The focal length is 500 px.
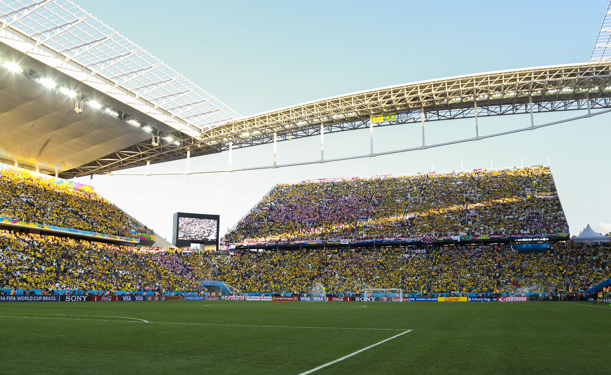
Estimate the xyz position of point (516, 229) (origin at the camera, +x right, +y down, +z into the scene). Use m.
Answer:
(21.59, 4.27, 51.07)

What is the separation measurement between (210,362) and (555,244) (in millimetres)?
51385

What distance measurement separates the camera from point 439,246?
5500cm

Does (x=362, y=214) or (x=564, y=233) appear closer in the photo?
(x=564, y=233)

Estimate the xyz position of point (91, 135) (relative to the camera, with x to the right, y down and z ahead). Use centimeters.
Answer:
(-1755, -426, 4159)

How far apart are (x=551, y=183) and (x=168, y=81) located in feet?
146

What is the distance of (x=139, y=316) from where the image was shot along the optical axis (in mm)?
19193

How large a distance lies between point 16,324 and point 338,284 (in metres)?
38.7

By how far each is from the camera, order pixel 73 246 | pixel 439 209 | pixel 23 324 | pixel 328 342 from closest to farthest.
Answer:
pixel 328 342 → pixel 23 324 → pixel 73 246 → pixel 439 209

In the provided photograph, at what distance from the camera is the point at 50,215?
48.0 meters

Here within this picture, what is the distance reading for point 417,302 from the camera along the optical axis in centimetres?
4040

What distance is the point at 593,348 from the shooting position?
31.0 ft

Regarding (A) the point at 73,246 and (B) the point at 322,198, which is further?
(B) the point at 322,198

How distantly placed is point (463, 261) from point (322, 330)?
133 ft

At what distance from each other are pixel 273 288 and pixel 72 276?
18898mm

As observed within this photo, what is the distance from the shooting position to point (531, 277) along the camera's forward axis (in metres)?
46.3

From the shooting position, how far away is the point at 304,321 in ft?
56.8

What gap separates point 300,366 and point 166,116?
3291 cm

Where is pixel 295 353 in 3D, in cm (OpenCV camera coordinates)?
(-16, 283, 870)

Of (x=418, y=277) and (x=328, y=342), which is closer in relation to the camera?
(x=328, y=342)

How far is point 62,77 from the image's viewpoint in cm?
3066

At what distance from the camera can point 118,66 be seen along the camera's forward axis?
31230mm

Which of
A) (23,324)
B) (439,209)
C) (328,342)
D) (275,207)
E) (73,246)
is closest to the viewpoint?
(328,342)
